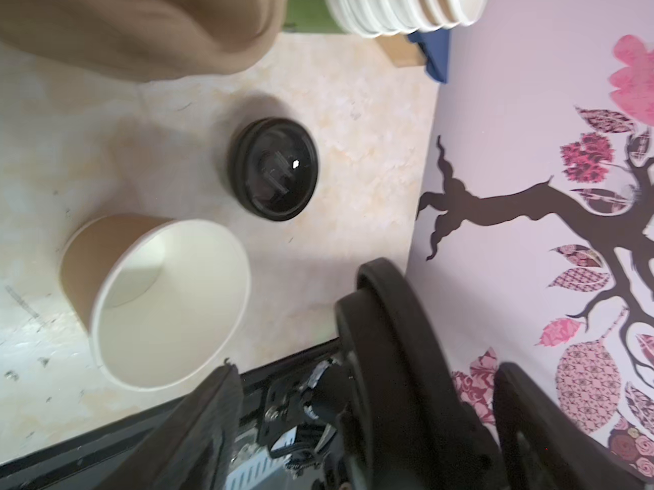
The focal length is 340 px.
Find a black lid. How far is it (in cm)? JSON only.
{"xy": [273, 160], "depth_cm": 32.6}
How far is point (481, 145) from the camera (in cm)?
70.9
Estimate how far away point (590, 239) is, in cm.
58.8
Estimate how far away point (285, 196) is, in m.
0.34
